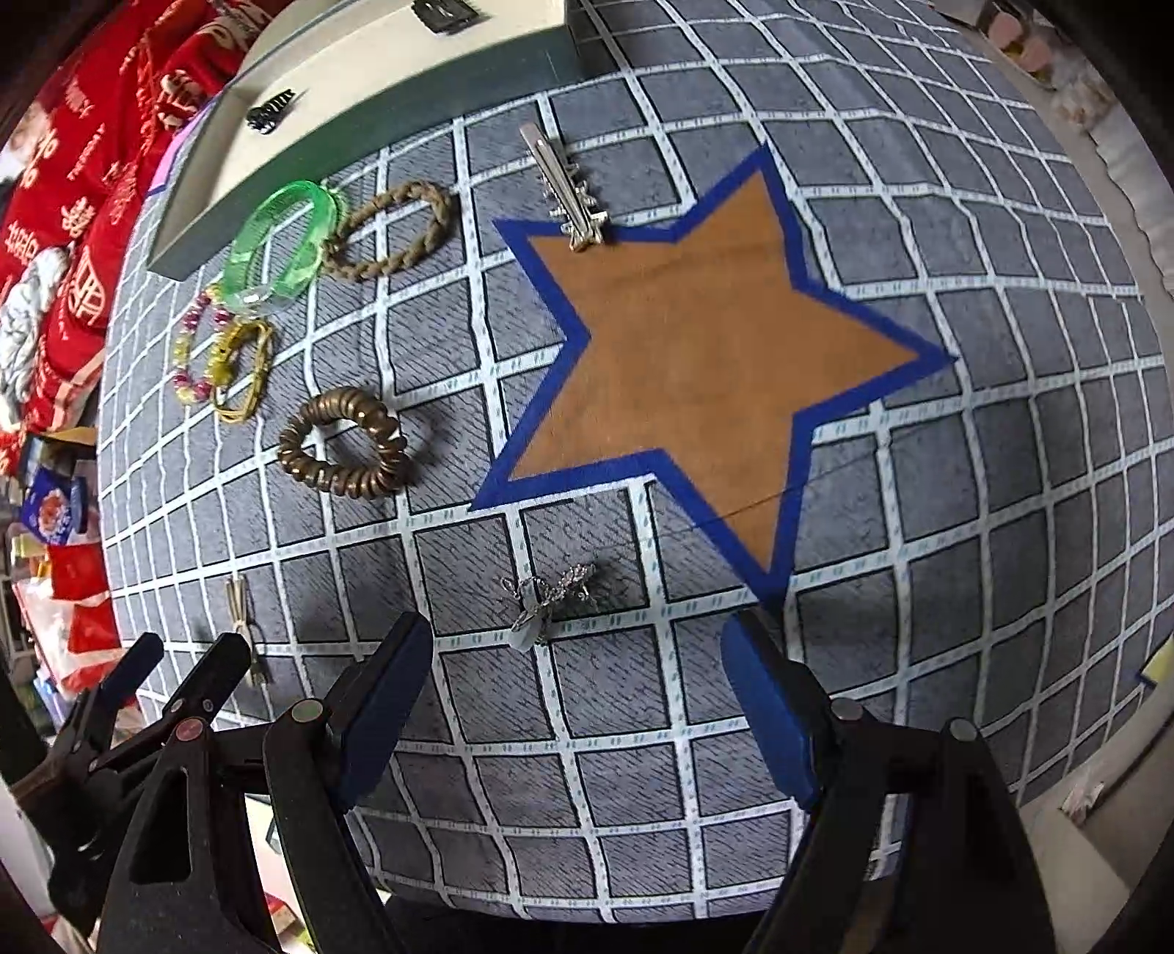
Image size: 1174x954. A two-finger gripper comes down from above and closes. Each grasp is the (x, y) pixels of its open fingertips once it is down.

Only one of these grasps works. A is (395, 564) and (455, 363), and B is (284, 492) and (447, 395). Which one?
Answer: B

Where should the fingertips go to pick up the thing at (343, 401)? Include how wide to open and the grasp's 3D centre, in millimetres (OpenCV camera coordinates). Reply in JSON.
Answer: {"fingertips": [[332, 521], [375, 361]], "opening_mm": 61, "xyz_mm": [-81, -21, 149]}

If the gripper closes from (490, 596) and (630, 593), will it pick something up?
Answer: No

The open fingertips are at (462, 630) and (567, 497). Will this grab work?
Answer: No

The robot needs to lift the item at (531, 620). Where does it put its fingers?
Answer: [[500, 664], [605, 528]]

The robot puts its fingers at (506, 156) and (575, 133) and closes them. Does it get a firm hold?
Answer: Yes

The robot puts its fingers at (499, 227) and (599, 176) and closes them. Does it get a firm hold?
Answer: No

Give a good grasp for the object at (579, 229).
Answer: [[517, 172], [589, 148]]

